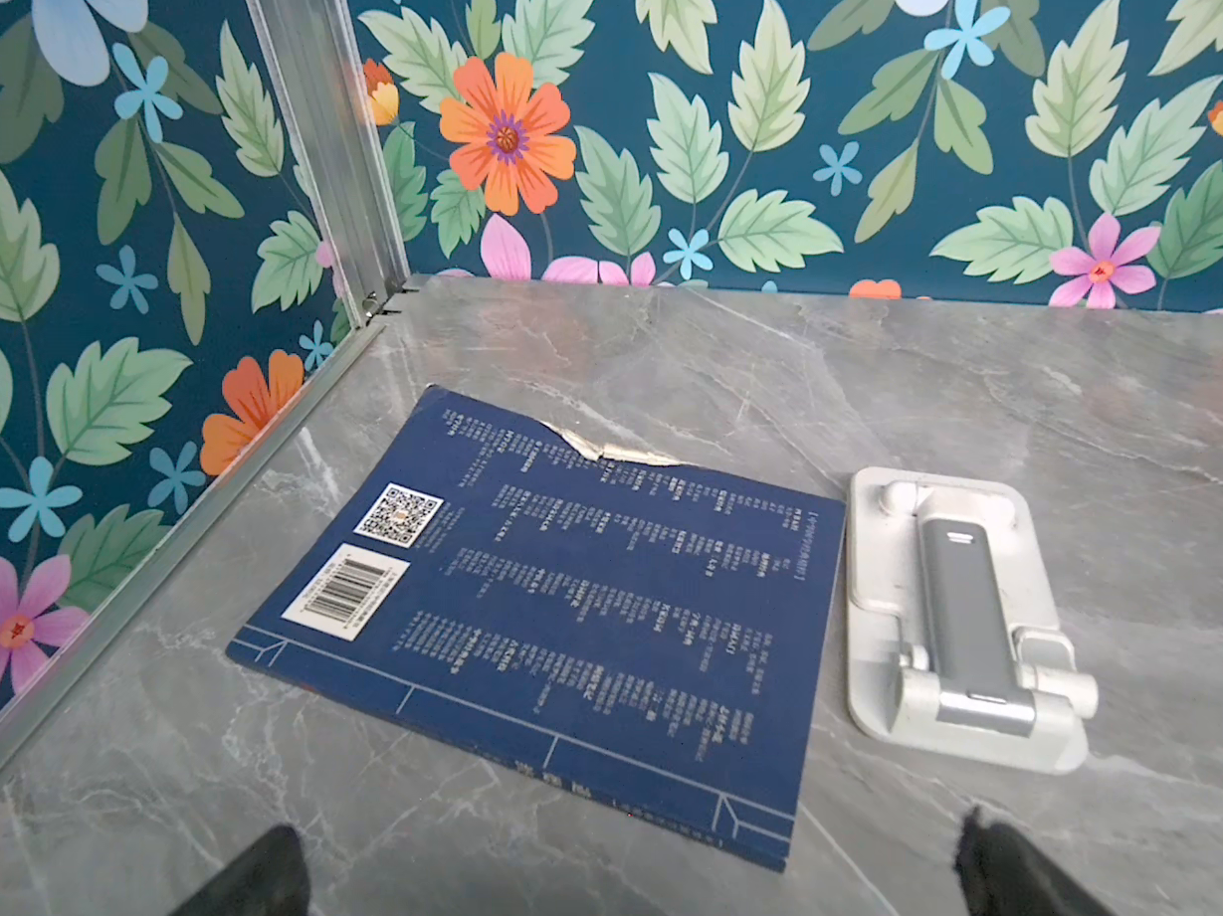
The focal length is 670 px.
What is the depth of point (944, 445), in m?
0.302
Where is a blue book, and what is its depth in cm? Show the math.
Pixel: (566, 611)
Opposite edges: (345, 508), (815, 689)
Apparent size = sqrt((815 - 345)^2 + (689 - 508)^2) = 504 px
Physical size ≈ 18.4 cm
Depth = focal length * physical size / apparent size = 670 * 18.4 / 504 = 24.5 cm
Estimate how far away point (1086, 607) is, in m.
0.234
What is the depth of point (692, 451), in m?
0.305
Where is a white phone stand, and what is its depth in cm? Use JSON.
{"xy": [997, 702], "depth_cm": 18.2}
